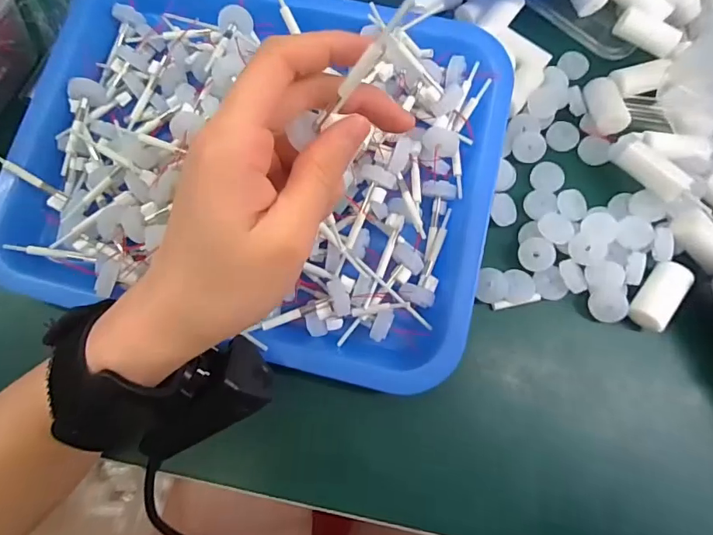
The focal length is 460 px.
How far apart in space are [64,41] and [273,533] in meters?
0.447

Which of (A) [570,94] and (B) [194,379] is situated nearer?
(B) [194,379]

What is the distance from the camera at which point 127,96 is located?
275 mm

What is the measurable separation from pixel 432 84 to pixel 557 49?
5.75 inches

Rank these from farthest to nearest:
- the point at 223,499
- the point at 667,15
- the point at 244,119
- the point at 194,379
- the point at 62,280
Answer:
the point at 223,499
the point at 667,15
the point at 62,280
the point at 194,379
the point at 244,119

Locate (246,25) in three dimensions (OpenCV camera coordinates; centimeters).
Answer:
(-6.9, -15.2, 26.9)

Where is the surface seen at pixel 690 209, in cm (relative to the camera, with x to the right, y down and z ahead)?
(20.6, -3.8, 29.2)

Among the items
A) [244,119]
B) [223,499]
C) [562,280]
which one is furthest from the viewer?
[223,499]

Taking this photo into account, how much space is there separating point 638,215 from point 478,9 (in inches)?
7.14

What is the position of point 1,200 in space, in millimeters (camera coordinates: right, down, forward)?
(-207, -39, 253)

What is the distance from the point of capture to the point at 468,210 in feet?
0.885

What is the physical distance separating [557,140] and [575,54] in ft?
0.249

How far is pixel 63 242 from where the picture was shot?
0.258 meters

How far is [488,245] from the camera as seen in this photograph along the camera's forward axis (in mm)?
303

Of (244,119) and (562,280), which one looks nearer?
(244,119)

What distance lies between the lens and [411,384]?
259 millimetres

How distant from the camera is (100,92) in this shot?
10.71 inches

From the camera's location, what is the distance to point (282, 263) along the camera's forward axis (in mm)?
162

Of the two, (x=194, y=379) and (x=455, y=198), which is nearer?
(x=194, y=379)

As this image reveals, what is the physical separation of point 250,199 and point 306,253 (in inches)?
1.16

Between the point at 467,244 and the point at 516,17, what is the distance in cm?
19.3

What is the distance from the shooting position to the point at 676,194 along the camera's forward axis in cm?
29.2

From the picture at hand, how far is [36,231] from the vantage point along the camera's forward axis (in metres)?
0.269
